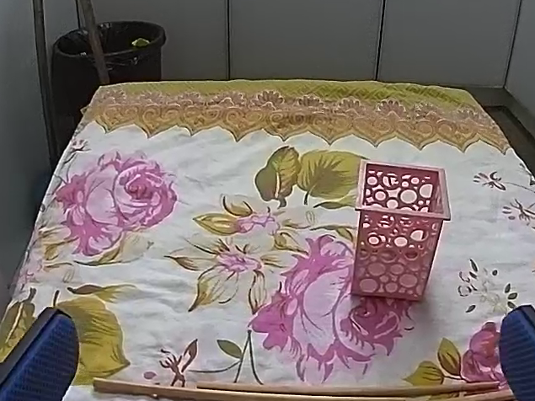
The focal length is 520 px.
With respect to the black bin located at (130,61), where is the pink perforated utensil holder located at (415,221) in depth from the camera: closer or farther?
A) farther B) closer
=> B
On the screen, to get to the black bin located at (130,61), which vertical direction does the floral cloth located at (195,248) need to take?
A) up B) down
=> A
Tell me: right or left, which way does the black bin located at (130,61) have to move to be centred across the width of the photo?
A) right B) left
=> A
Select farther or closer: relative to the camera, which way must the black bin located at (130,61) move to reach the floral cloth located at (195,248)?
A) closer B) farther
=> A
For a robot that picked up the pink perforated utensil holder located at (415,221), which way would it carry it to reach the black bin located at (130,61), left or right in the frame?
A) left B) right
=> A
